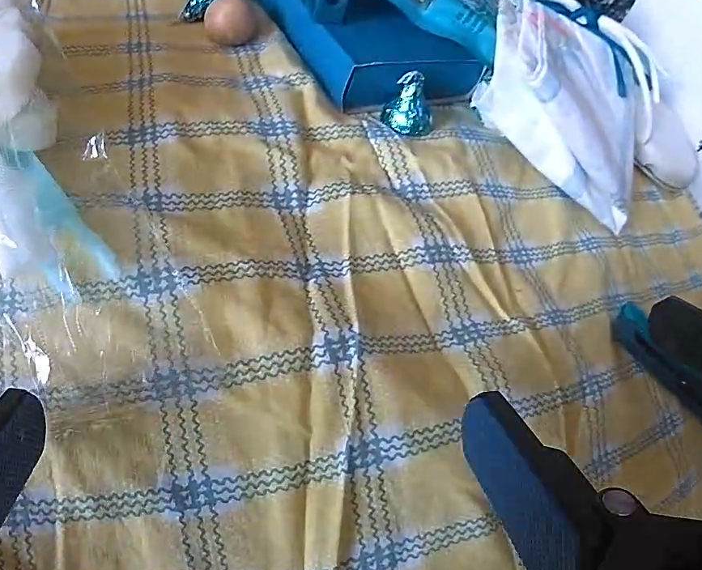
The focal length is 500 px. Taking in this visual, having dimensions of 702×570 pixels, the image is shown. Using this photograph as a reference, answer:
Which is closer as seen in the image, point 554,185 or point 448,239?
point 448,239

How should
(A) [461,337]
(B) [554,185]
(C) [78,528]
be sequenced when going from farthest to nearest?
(B) [554,185] → (A) [461,337] → (C) [78,528]

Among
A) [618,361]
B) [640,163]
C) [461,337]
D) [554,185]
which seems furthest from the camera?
[640,163]

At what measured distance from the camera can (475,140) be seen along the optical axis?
0.688ft

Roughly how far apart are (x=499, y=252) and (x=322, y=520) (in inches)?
4.56

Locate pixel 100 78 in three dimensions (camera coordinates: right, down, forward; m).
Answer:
(-0.092, -0.078, 0.161)

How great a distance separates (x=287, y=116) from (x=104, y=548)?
0.504 feet

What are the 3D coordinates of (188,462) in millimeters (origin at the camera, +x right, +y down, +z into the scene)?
(-39, 45, 114)

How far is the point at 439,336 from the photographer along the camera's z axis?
152mm

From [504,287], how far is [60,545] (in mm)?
160

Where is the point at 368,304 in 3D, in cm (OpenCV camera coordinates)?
(0.5, 0.6, 14.9)

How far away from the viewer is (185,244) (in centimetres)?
13.8

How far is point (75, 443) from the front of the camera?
4.19 inches

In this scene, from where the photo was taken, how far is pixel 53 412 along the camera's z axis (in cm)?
10.8

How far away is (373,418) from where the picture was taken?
131mm

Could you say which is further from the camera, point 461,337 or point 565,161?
point 565,161

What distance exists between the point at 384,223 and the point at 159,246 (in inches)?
2.91

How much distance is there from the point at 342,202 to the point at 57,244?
9.2cm

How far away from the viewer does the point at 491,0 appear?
20.9 cm

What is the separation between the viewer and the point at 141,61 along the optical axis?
173mm

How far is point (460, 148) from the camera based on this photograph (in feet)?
0.665

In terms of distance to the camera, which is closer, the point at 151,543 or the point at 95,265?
the point at 151,543

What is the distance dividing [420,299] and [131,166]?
0.101m
